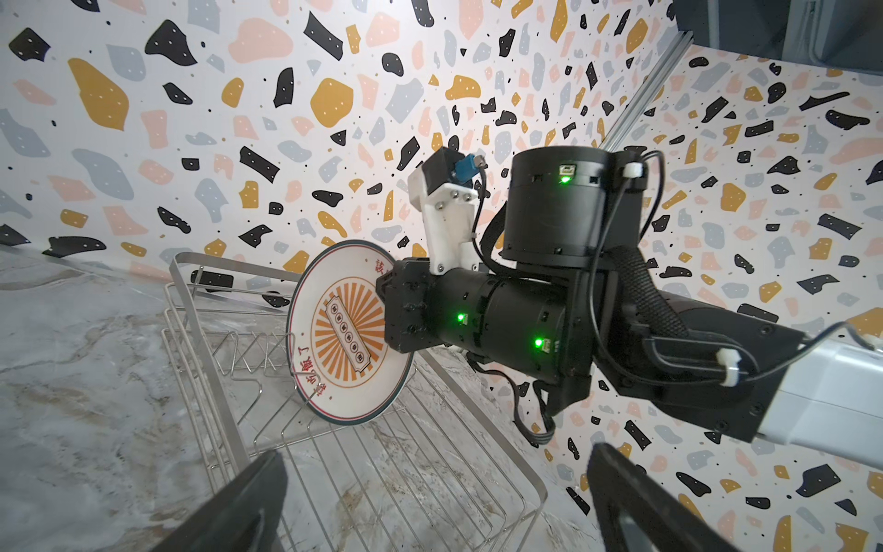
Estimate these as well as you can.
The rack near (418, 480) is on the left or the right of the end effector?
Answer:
left
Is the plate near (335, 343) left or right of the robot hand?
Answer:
left
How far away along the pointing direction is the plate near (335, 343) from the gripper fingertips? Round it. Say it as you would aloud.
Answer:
nine inches
